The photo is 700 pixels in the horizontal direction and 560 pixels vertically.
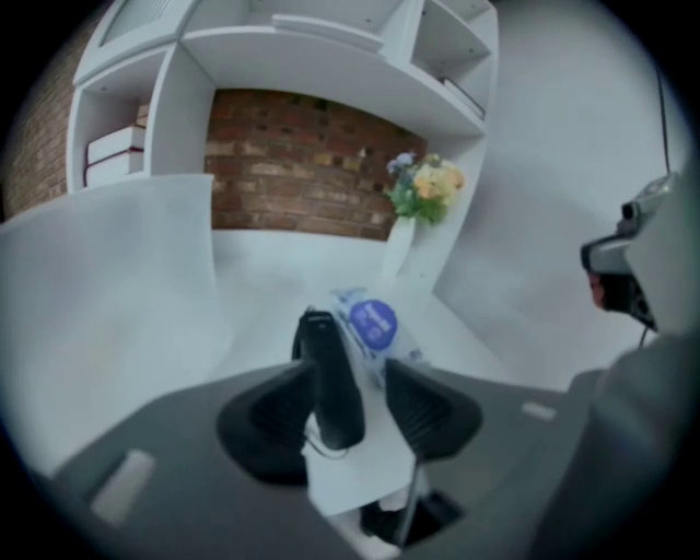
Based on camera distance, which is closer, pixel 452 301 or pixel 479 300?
pixel 479 300

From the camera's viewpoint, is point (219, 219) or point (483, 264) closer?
point (219, 219)

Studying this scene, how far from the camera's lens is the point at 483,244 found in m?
0.596

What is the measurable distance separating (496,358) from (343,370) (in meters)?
0.394

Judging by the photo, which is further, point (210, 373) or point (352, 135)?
point (352, 135)

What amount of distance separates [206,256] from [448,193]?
493mm

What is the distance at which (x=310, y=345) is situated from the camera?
0.656 ft

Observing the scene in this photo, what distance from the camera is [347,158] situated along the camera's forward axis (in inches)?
19.27

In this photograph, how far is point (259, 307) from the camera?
0.302m

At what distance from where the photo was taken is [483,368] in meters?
0.278

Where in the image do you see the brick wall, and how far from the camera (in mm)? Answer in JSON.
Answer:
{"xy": [295, 165], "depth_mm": 455}

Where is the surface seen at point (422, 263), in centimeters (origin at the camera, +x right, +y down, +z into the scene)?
(24.5, -5.9, 54.2)

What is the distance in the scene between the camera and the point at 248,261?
43.8 centimetres

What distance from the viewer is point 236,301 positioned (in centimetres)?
30.0

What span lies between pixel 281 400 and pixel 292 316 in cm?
25.6

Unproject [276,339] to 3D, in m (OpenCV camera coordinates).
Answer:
(-0.126, 0.099, 0.252)

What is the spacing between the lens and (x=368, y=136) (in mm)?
464

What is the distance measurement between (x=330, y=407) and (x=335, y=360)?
0.056 metres
